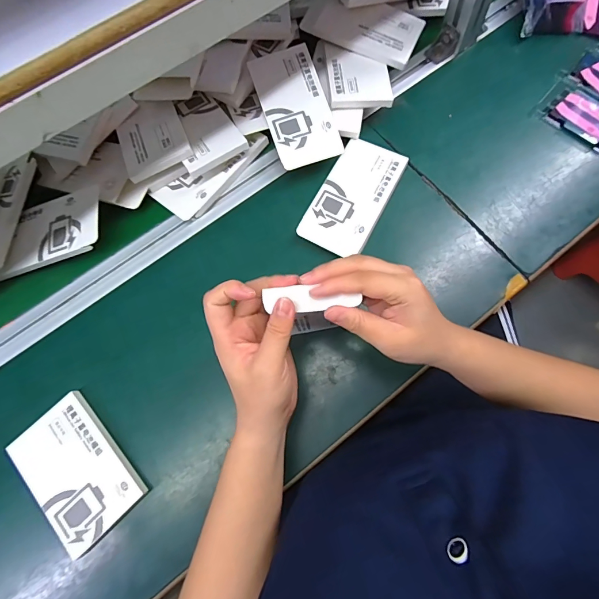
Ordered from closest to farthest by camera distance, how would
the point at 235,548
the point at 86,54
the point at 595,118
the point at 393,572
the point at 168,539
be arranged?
1. the point at 393,572
2. the point at 86,54
3. the point at 235,548
4. the point at 168,539
5. the point at 595,118

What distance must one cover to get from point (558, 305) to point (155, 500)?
1.23m

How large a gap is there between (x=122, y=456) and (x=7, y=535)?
0.444 ft

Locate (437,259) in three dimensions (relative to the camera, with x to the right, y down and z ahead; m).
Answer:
(0.168, -0.051, 0.430)

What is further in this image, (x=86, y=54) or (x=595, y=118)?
(x=595, y=118)

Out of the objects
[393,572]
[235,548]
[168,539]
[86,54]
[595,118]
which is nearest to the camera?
[393,572]

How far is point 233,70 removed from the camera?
0.45 metres

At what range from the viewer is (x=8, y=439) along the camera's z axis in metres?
0.41

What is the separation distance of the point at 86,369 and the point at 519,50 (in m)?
0.73

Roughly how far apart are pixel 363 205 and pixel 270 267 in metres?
0.14

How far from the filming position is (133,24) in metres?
0.26

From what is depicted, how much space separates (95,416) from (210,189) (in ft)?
0.95

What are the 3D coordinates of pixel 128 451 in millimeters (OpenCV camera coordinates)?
(-179, 158, 411)

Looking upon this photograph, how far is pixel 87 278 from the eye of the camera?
1.513ft

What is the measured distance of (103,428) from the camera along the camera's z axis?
415 millimetres

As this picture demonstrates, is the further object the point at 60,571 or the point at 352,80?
the point at 352,80

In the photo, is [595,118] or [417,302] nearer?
[417,302]

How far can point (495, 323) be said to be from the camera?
576mm

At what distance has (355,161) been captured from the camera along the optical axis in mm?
451

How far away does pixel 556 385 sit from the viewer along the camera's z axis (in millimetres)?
324

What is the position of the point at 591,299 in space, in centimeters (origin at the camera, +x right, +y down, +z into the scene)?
(87.0, -0.5, 104.1)

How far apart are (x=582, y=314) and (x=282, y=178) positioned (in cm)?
111.8

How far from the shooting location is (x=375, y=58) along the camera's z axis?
455 millimetres
